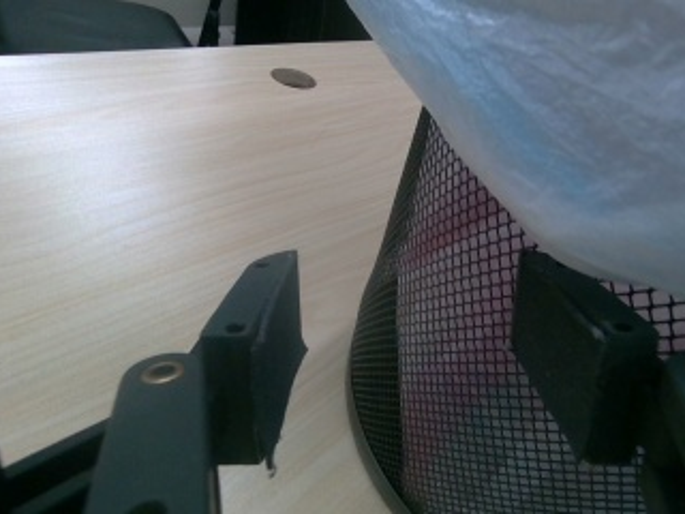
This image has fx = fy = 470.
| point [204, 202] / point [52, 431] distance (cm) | 16.6 |
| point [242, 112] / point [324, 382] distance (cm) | 27.7 |
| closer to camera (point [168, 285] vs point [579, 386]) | point [579, 386] |
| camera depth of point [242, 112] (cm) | 42.1 |
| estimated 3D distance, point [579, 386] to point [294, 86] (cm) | 46.8 |
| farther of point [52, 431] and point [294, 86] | point [294, 86] |
